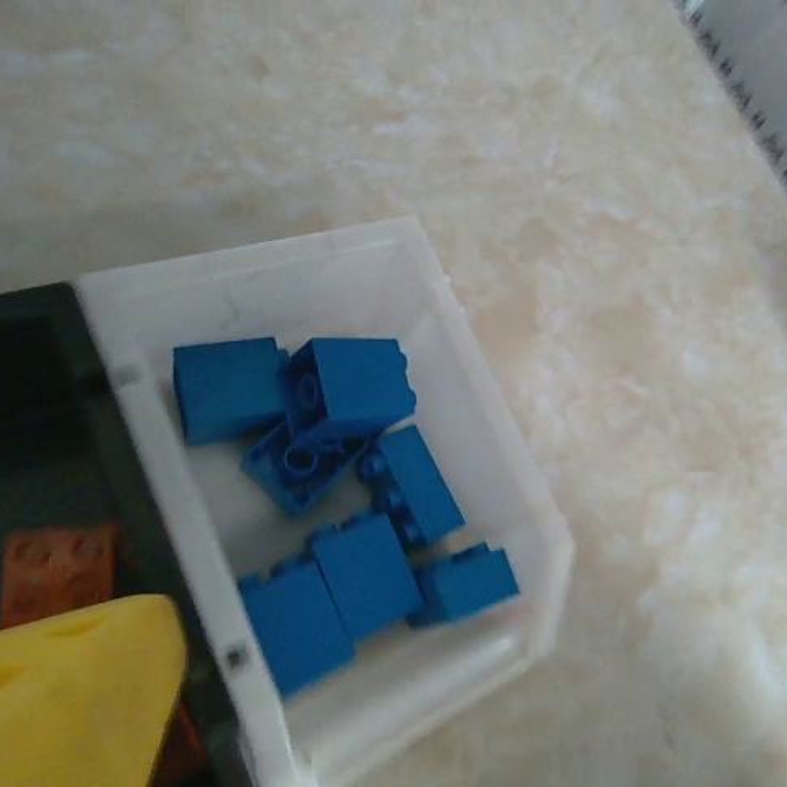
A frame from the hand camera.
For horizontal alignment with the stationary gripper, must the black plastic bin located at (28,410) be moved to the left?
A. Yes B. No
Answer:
B
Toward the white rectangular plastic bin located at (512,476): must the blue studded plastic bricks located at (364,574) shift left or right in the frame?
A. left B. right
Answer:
B
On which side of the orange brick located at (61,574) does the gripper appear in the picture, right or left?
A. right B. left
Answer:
A
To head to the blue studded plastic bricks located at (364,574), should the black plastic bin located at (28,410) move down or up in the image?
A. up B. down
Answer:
B
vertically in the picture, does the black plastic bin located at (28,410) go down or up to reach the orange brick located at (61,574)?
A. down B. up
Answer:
A
